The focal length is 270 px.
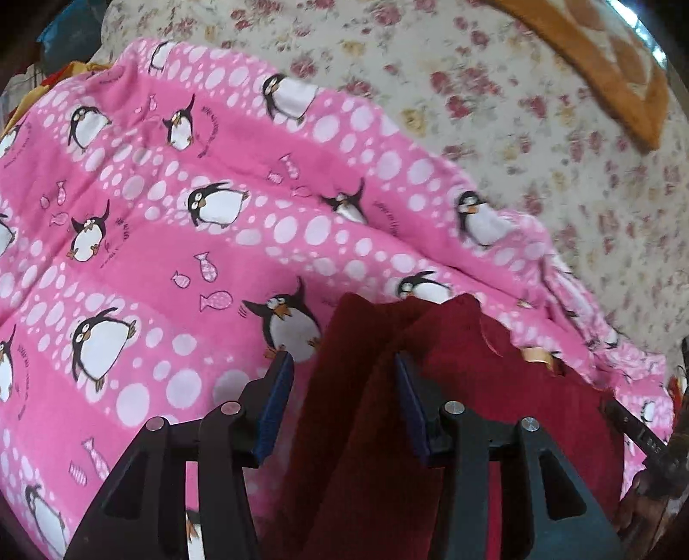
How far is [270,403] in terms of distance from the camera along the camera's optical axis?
0.256ft

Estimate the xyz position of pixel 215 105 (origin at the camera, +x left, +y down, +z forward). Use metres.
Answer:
(0.119, -0.169, 0.179)

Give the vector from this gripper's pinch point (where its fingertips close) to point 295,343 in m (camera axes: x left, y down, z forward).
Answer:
(0.028, -0.003, 0.017)

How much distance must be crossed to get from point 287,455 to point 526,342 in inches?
9.35

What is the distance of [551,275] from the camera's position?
0.209 meters

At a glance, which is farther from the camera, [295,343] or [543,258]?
[543,258]

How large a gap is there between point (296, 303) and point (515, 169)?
0.233 m

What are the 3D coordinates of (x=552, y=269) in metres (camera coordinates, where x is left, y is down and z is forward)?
(-0.212, -0.019, 0.208)

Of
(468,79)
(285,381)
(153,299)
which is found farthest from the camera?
(468,79)

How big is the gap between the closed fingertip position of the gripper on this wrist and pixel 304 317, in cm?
4.2

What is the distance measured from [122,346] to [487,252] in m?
0.273

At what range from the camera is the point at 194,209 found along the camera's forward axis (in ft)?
0.612

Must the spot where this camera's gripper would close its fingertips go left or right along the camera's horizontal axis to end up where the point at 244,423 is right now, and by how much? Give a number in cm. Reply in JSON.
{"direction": "left", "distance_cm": 3.0}

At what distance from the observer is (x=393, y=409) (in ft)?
0.349

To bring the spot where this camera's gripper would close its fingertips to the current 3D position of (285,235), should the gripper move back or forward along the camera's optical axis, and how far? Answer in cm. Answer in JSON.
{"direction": "forward", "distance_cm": 6.6}

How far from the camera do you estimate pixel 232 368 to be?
0.412 ft

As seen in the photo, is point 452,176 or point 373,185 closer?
point 452,176

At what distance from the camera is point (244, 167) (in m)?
0.207

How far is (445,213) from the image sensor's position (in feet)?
0.635

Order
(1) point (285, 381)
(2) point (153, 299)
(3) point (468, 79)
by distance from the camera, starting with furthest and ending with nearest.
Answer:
(3) point (468, 79), (2) point (153, 299), (1) point (285, 381)

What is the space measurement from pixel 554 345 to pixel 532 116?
248 mm

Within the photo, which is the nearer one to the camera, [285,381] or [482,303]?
[285,381]

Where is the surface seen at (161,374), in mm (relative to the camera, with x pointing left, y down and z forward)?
(94, 44, 107)

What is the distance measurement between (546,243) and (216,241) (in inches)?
10.88

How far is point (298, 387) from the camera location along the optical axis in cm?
13.2

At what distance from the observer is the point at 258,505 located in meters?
0.088

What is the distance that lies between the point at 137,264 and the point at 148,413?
0.102 meters
